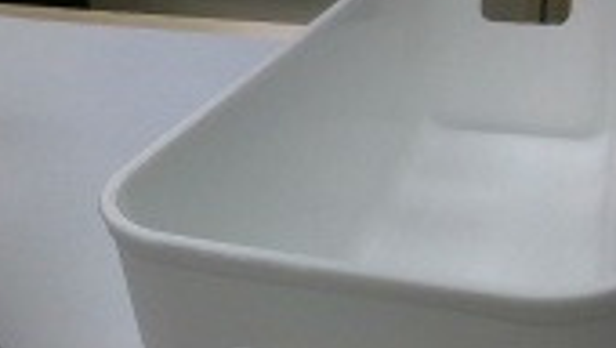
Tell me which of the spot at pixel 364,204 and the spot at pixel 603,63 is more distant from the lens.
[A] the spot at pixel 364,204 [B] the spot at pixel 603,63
[B]
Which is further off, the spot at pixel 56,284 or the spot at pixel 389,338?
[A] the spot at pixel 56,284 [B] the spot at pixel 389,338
[A]
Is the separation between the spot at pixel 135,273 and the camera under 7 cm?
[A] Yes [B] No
[B]
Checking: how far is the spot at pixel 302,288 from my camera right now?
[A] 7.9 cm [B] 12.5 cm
[B]
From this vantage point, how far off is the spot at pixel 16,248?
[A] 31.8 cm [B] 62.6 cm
[A]
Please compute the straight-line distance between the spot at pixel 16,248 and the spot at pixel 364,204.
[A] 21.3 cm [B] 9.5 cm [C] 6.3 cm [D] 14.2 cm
[D]
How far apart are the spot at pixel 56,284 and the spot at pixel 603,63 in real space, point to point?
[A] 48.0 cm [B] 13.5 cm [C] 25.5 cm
[C]
